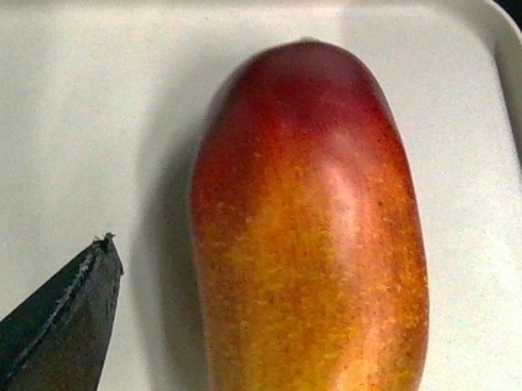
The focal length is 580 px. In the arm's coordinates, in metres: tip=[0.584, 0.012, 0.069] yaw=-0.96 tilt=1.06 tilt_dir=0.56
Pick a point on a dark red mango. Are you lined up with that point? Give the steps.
Dark red mango: pixel (310, 248)
Where the gripper would land if lowered straight down: (331, 287)
Error right in the image ≈ -0.004 m
Error up in the image ≈ 0.008 m
Image right, in the arm's axes = (cos(yaw), sin(yaw)) = (cos(-0.96), sin(-0.96)) = (0.574, -0.819)
Image up, in the arm's axes = (-sin(yaw), cos(yaw)) = (0.819, 0.574)
Move = error right × image right + error up × image up = -0.004 × (0.574, -0.819) + 0.008 × (0.819, 0.574) = (0.004, 0.008) m
New position = tip + move = (0.584, 0.012) + (0.004, 0.008) = (0.588, 0.020) m
Length of the move = √(0.004² + 0.008²) = 0.009 m
Lined up (within 0.02 m)? 0.009 < 0.02, so yes
